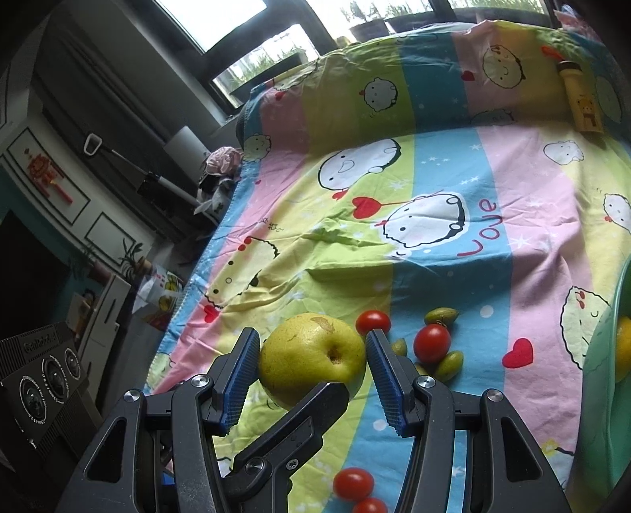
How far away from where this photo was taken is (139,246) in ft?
6.501

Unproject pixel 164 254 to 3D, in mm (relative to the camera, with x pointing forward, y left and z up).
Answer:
(1930, 1359, 36)

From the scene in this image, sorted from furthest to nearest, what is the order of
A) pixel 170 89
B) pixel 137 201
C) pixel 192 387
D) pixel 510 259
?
pixel 137 201 → pixel 170 89 → pixel 510 259 → pixel 192 387

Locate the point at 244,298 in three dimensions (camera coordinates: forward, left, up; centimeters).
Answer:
(33.5, 10.1, -5.9)

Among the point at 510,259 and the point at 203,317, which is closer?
the point at 510,259

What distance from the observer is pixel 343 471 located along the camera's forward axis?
0.136 meters

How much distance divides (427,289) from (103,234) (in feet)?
8.407

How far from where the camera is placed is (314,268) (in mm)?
281

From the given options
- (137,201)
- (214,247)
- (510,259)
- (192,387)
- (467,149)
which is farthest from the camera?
(137,201)

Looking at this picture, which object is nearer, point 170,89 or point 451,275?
point 451,275

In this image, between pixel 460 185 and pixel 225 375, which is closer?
pixel 225 375

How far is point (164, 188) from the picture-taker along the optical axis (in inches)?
44.50

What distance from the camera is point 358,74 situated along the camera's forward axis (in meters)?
0.411

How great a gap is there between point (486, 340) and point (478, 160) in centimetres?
25.5

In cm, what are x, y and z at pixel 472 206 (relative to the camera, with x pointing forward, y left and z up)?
(24.4, -18.4, 6.2)

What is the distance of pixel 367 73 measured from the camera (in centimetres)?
40.2

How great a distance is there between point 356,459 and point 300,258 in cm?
25.0

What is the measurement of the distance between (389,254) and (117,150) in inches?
65.52

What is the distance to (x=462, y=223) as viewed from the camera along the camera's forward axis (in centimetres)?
23.8

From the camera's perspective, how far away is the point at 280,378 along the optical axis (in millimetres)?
100

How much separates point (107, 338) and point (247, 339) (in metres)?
2.152

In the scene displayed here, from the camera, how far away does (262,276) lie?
340 mm

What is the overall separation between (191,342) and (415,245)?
35.8cm
